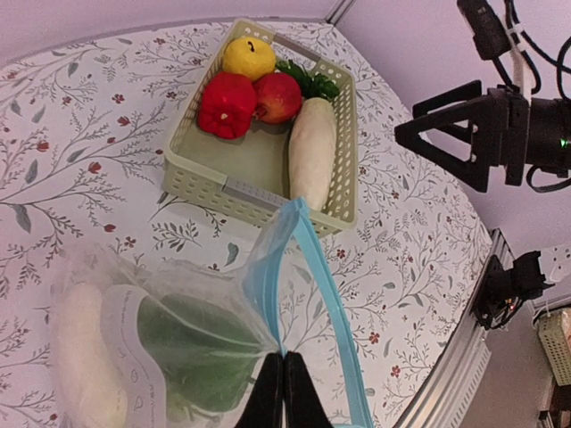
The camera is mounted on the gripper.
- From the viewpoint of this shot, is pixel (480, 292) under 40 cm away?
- No
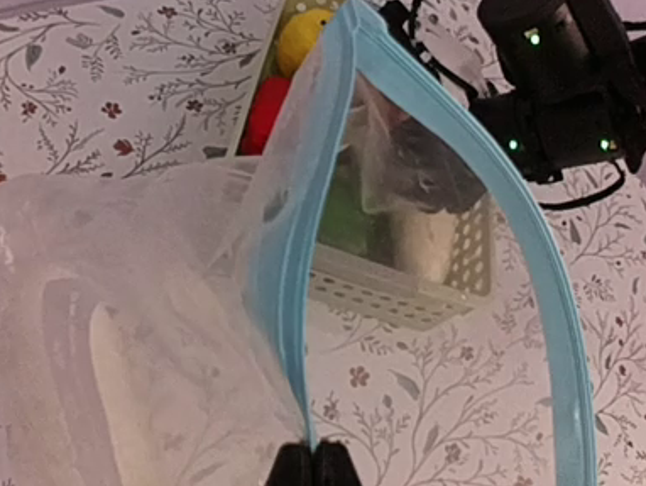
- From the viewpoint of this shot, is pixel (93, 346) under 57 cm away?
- Yes
